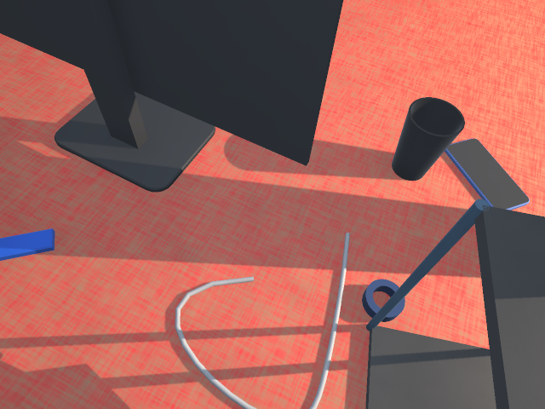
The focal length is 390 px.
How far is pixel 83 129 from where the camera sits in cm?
63.8

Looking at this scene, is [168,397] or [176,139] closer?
[168,397]

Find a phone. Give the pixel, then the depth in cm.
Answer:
[486,175], 63.8 cm

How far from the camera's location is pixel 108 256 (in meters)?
0.527

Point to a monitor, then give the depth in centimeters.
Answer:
(185,69), 47.1 centimeters

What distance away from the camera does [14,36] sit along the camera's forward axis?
59.8cm

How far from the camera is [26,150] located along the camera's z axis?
2.032 ft

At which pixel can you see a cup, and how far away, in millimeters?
(421,142), 552 millimeters

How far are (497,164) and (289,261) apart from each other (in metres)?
0.397

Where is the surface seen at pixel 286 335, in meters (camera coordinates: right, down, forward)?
(0.017, 0.162, 0.484)

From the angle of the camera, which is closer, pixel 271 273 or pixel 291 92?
pixel 291 92

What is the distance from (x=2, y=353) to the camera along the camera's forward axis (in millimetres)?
453

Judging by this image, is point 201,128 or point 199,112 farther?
point 201,128

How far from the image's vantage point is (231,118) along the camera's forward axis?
0.500 m

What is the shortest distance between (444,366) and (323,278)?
177 millimetres

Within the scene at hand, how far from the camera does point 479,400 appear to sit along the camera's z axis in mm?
444

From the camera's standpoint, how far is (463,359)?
1.539 ft

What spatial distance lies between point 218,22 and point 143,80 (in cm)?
17.8

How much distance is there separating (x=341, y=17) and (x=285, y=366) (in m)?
0.761

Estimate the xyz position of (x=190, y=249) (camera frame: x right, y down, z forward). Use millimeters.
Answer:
(-114, 62, 541)
